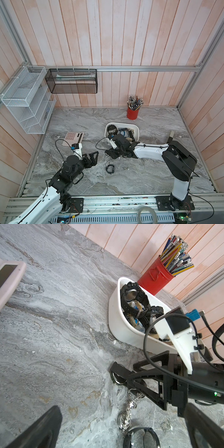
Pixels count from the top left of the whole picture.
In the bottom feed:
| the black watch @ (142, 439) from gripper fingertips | 0.186 m. |
